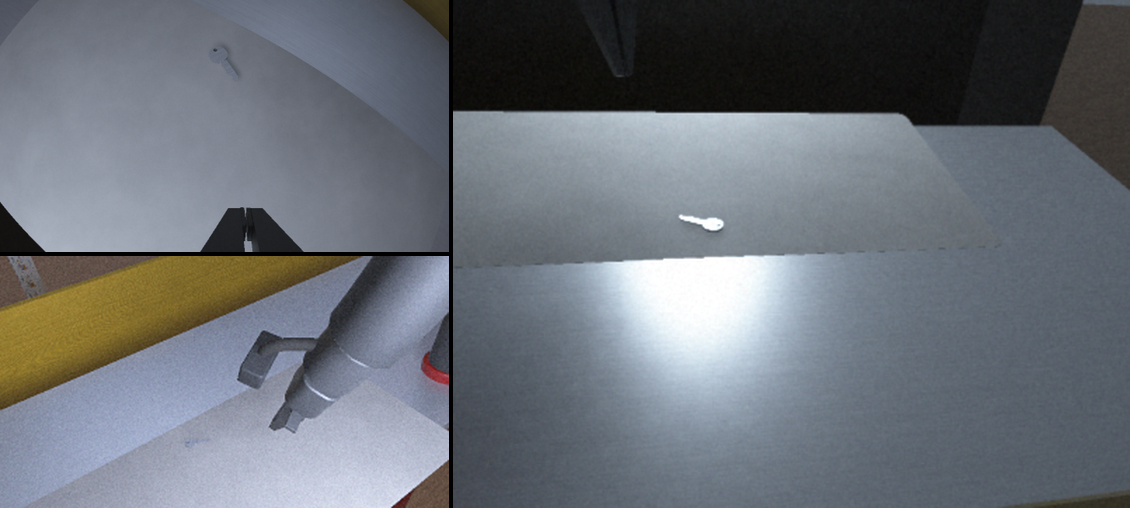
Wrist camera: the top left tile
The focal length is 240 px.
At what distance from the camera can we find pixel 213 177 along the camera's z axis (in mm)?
214

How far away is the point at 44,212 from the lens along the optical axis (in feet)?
0.616

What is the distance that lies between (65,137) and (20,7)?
0.809 feet

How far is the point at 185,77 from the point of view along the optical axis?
0.778 feet

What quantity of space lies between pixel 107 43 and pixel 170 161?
0.495 feet

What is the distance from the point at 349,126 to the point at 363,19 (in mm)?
170

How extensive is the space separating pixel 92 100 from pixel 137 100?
0.049 metres

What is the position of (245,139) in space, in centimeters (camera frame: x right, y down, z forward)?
(2.0, 1.3, 22.6)

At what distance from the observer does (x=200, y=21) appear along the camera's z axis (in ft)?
0.843

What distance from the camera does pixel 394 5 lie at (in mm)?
309

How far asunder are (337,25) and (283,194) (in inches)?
8.82

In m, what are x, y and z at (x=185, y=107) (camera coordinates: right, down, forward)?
(-0.037, -0.017, 0.229)

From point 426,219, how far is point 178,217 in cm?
29.8

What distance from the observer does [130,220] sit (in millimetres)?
197

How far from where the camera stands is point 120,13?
0.828 ft

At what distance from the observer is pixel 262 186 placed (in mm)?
216

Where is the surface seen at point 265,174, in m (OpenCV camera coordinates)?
(0.038, 0.044, 0.219)

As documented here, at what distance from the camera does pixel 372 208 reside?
0.718 feet
